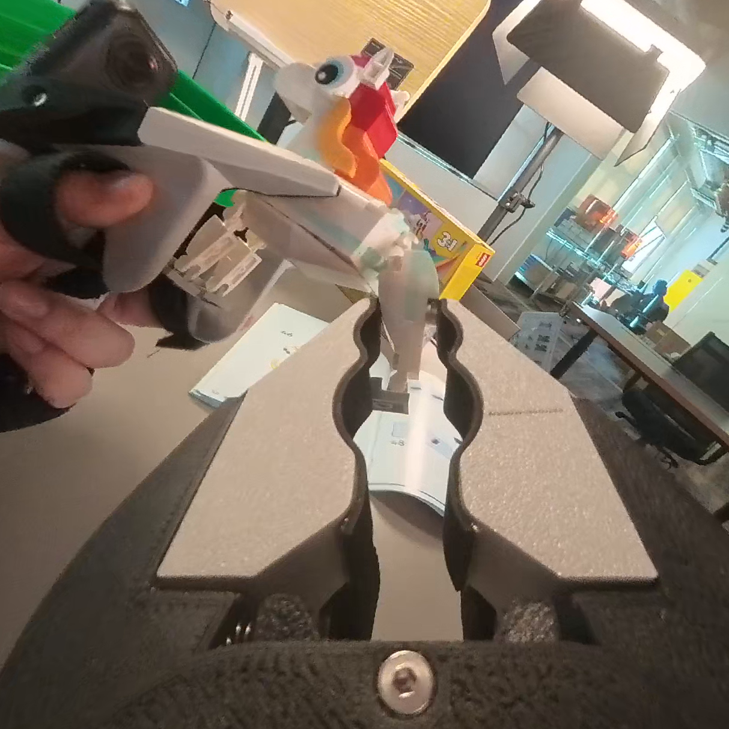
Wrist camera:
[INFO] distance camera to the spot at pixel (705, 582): 0.060m
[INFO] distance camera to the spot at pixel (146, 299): 0.214m
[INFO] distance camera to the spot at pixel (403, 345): 0.140m
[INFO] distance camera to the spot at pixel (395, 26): 0.560m
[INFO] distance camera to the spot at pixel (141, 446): 0.260m
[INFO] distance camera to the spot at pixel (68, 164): 0.156m
